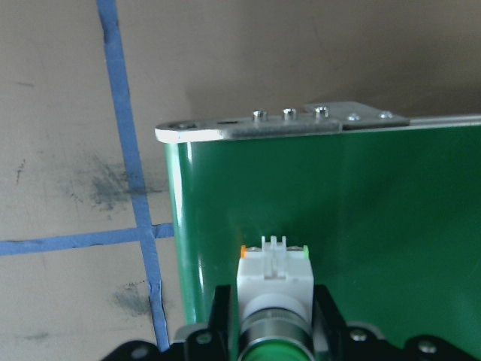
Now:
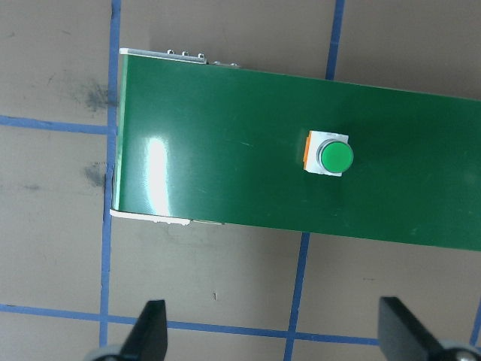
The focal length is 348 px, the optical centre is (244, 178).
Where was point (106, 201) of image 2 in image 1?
[158, 332]
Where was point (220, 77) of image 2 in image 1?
[371, 151]
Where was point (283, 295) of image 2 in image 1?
out of view
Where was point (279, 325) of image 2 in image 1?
out of view
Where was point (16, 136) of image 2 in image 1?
out of view
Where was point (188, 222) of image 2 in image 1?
out of view
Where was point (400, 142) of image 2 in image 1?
out of view
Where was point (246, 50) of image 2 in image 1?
[358, 59]
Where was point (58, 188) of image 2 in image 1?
[79, 329]
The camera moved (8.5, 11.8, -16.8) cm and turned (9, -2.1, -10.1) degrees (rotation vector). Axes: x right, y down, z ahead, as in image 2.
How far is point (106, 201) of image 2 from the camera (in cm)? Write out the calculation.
In image 1: (158, 332)
Lens distortion: small
Without the rotation = (158, 332) rotated by (-9, 2.1, 10.1) degrees = (132, 382)
Disparity in y = 382 − 201 = 181 px
Pixels from centre = 382 − 178 = 204 px
Depth = (focal length × move down − pixels from centre × move ahead) / disparity = (348 × 11.8 − 204 × (-16.8)) / 181 = (4106.4 − (-3427.2)) / 181 = 7533.6 / 181 = 41.6 cm
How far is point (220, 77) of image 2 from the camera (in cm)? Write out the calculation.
In image 1: (371, 151)
Lens distortion: small
Without the rotation = (371, 151) rotated by (-9, 2.1, 10.1) degrees = (384, 230)
Disparity in x = 384 − 220 = 164 px
Pixels from centre = 384 − 244 = 140 px
Depth = (focal length × move right − pixels from centre × move ahead) / disparity = (348 × 8.5 − 140 × (-16.8)) / 164 = (2958 − (-2352)) / 164 = 5310 / 164 = 32.4 cm
